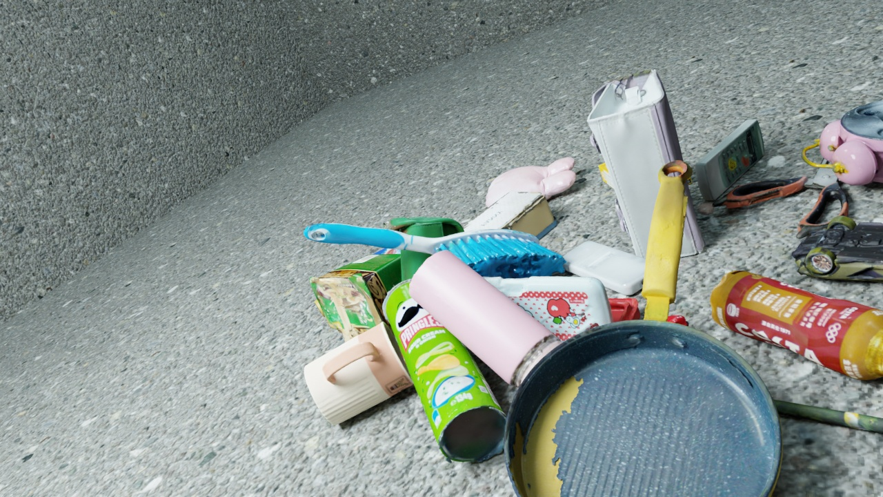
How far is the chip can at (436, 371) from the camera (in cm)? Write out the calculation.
Edges: (403, 281), (484, 461)
Physical size parallel to the image plane ≈ 20.8 cm
Apparent size = √((484 − 403)² + (461 − 281)²) = 197 px
Focal length ≈ 630 px
Distance from the camera = focal length × physical size / apparent size = 630 × 20.8 / 197 = 66.5 cm
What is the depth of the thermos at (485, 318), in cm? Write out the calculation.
Edges: (423, 263), (537, 363)
Physical size parallel to the image plane ≈ 15.2 cm
Apparent size = √((537 − 423)² + (363 − 263)²) = 152 px
Distance from the camera = focal length × physical size / apparent size = 630 × 15.2 / 152 = 63.0 cm
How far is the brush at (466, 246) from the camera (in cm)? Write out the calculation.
Edges: (316, 241), (552, 251)
Physical size parallel to the image plane ≈ 29.3 cm
Apparent size = √((552 − 316)² + (251 − 241)²) = 236 px
Distance from the camera = focal length × physical size / apparent size = 630 × 29.3 / 236 = 78.2 cm
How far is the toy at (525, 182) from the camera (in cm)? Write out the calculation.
Edges: (486, 193), (575, 174)
Physical size parallel to the image plane ≈ 15.4 cm
Apparent size = √((575 − 486)² + (193 − 174)²) = 91 px
Distance from the camera = focal length × physical size / apparent size = 630 × 15.4 / 91 = 106.6 cm
